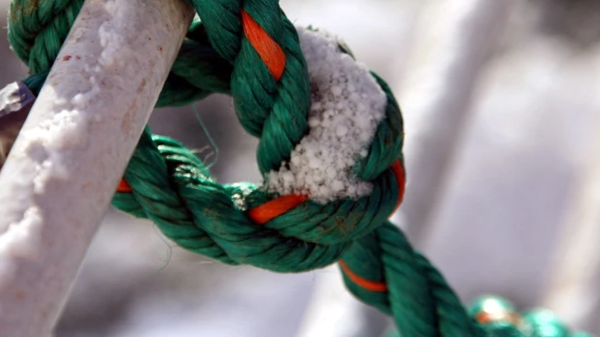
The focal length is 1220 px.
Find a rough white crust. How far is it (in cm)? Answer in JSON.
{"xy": [332, 125], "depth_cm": 36.3}
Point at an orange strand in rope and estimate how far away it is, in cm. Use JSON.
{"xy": [265, 46], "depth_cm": 34.7}
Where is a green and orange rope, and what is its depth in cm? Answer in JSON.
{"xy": [260, 103], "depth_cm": 35.6}
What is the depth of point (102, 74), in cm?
31.7
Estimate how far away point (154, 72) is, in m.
0.33
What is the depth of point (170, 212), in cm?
36.5
